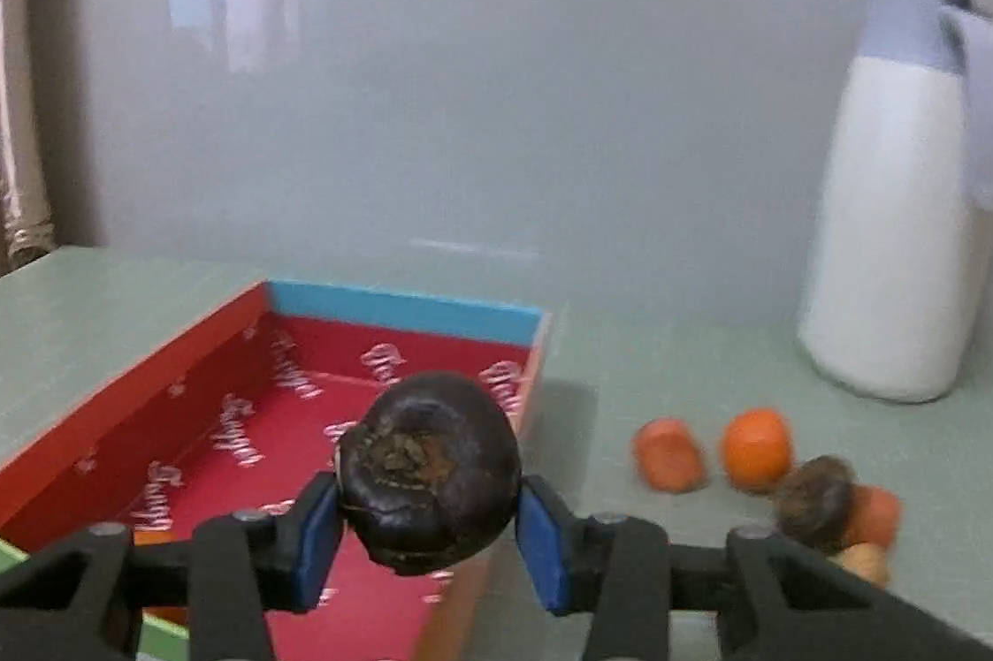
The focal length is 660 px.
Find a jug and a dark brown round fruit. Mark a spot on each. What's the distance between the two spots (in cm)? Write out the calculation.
Jug: pixel (915, 173), depth ≈ 29.4 cm
Dark brown round fruit: pixel (429, 468), depth ≈ 12.6 cm
Offset in the image plane ≈ 30.3 cm
Depth offset = 29.4 - 12.6 = 16.8 cm
Distance = √(offset in the image plane² + depth offset²) = √(30.3² + 16.8²) = 34.6 cm
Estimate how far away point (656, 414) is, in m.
0.351
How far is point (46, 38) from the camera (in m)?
0.619
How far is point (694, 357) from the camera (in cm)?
41.0
